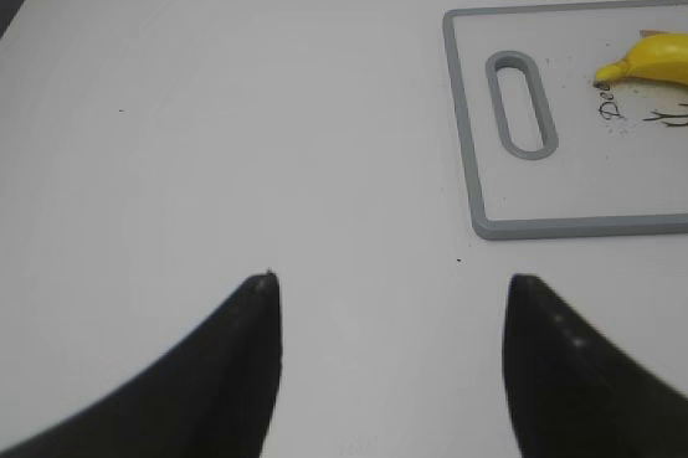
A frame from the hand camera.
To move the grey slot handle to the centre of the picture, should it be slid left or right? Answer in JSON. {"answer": "left"}
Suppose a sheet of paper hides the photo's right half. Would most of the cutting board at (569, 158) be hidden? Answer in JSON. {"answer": "yes"}
